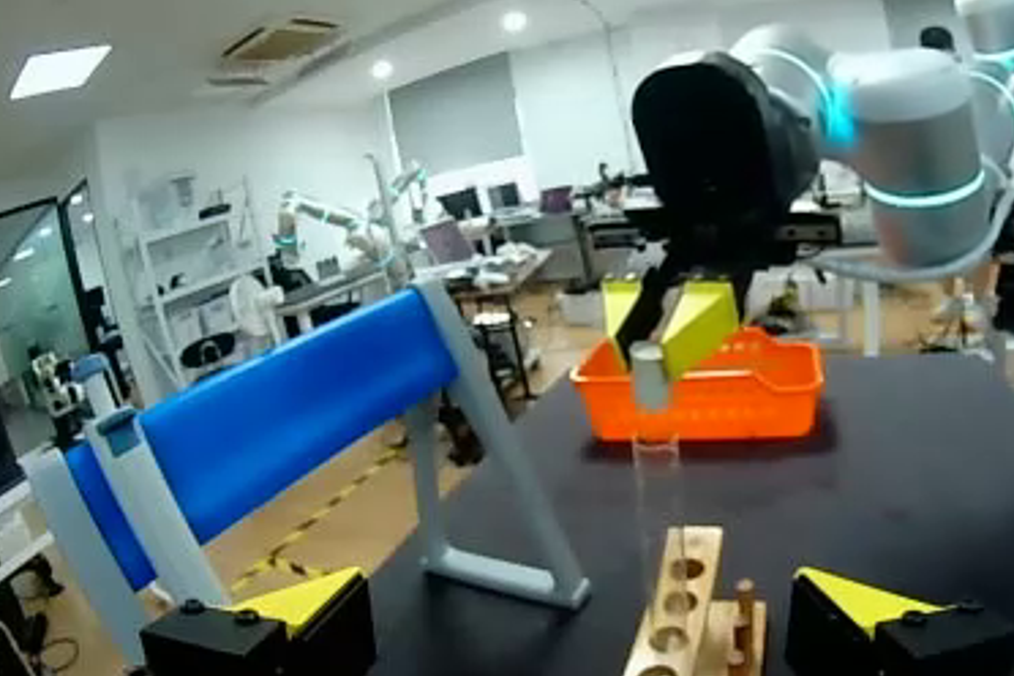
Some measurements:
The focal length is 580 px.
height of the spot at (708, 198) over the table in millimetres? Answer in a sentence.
It's 304 mm up.
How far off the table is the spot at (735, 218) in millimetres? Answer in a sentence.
Its height is 292 mm.
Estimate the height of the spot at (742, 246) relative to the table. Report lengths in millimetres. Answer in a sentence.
Its height is 279 mm.
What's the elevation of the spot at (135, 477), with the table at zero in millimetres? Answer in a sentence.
Its height is 260 mm.
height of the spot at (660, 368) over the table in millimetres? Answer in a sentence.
Its height is 248 mm.
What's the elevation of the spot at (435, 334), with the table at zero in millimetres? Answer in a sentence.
Its height is 238 mm.
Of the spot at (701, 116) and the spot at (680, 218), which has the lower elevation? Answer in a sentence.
It's the spot at (680, 218).
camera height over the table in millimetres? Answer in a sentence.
It's 330 mm up.
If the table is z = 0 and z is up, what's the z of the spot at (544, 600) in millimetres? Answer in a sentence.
It's 0 mm up.
